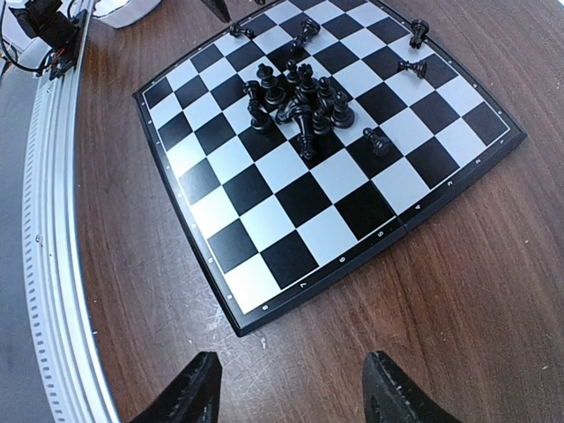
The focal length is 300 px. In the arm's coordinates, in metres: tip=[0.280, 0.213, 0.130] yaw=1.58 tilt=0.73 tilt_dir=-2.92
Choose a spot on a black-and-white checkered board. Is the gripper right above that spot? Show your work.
Black-and-white checkered board: at (278, 225)
Where the gripper would land: (323, 331)
Offset right in the picture ~ -0.027 m
Offset up in the picture ~ 0.077 m
Picture right, in the arm's axes = (cos(yaw), sin(yaw)) = (cos(1.58), sin(1.58)) = (-0.009, 1.000)
Picture up, in the arm's axes = (-sin(yaw), cos(yaw)) = (-1.000, -0.009)
Move = offset right * picture right + offset up * picture up = -0.027 * (-0.009, 1.000) + 0.077 * (-1.000, -0.009) = (-0.077, -0.028) m
Target = tip + move = (0.280, 0.213) + (-0.077, -0.028) = (0.203, 0.185) m
Length of the move = sqrt((-0.077)**2 + (-0.028)**2) = 0.082 m
Lined up (within 0.02 m)? 0.082 >= 0.02, so no
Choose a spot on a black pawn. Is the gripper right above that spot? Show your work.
Black pawn: at (341, 116)
Where the gripper would land: (323, 331)
Offset right in the picture ~ 0.024 m
Offset up in the picture ~ 0.154 m
Picture right, in the arm's axes = (cos(yaw), sin(yaw)) = (cos(1.58), sin(1.58)) = (-0.009, 1.000)
Picture up, in the arm's axes = (-sin(yaw), cos(yaw)) = (-1.000, -0.009)
Move = offset right * picture right + offset up * picture up = 0.024 * (-0.009, 1.000) + 0.154 * (-1.000, -0.009) = (-0.154, 0.023) m
Target = tip + move = (0.280, 0.213) + (-0.154, 0.023) = (0.126, 0.236) m
Length of the move = sqrt((-0.154)**2 + 0.023**2) = 0.156 m
Lined up (within 0.02 m)? 0.156 >= 0.02, so no
